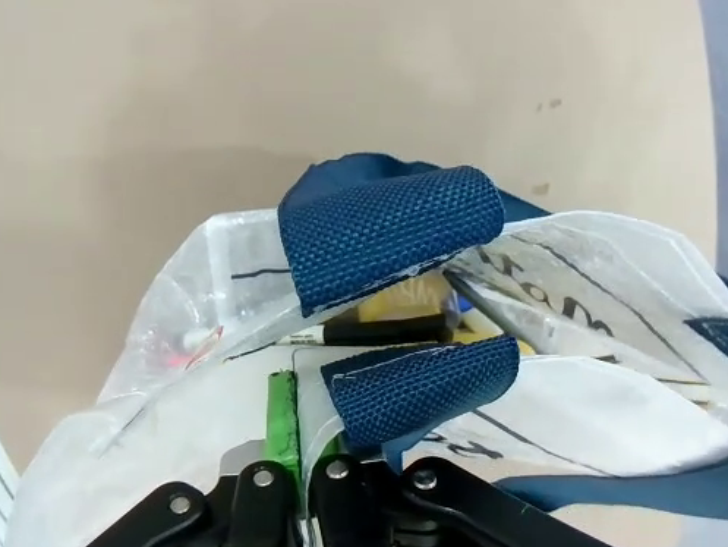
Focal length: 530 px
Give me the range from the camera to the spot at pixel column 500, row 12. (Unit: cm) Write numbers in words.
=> Thirty centimetres.
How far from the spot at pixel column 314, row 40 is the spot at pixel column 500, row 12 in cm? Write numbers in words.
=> Twelve centimetres.
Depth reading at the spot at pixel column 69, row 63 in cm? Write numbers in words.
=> Twenty-five centimetres.
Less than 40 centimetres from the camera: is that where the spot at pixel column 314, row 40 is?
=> Yep.
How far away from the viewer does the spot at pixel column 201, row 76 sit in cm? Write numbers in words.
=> Twenty-eight centimetres.
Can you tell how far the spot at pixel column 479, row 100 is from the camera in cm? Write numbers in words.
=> Thirty-one centimetres.
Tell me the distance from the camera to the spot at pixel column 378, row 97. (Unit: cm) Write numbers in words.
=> Thirty centimetres.
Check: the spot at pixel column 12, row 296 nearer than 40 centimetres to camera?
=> Yep.
